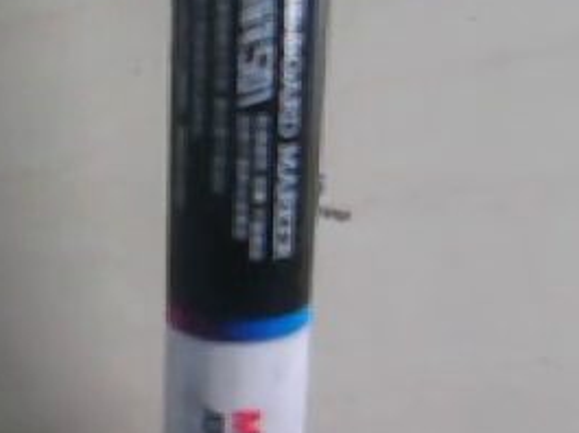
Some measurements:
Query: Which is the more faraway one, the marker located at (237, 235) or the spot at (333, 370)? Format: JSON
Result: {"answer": "spot at (333, 370)"}
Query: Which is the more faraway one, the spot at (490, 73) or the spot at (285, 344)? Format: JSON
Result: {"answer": "spot at (490, 73)"}
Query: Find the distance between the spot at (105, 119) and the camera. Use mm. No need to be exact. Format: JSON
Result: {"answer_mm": 126}
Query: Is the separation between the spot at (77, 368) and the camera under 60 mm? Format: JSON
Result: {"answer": false}
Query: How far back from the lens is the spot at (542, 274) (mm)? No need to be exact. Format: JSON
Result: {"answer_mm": 136}
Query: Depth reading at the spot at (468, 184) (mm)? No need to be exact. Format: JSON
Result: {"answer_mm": 132}
